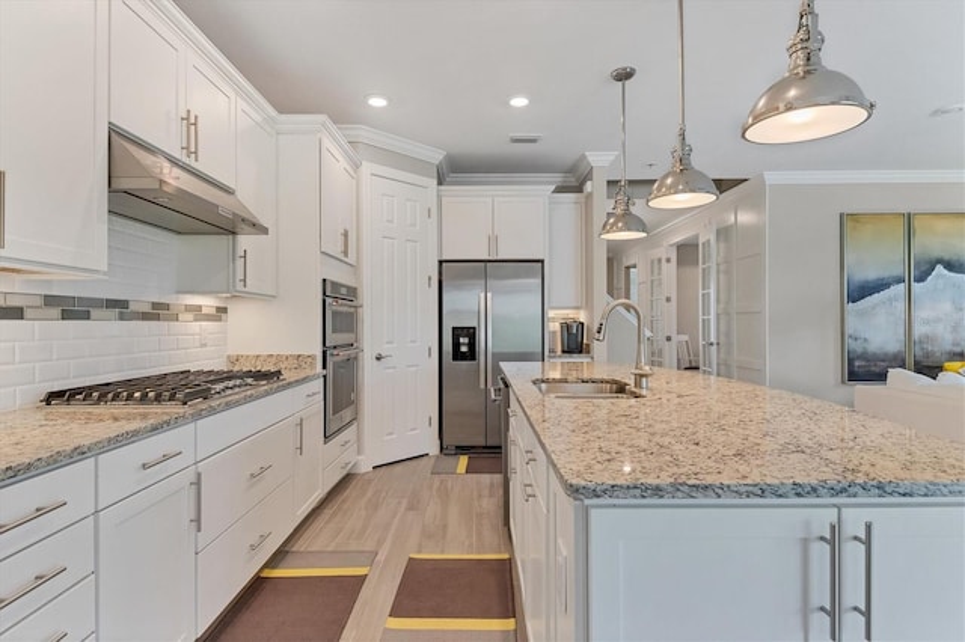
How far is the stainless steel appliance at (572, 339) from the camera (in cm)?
477.3
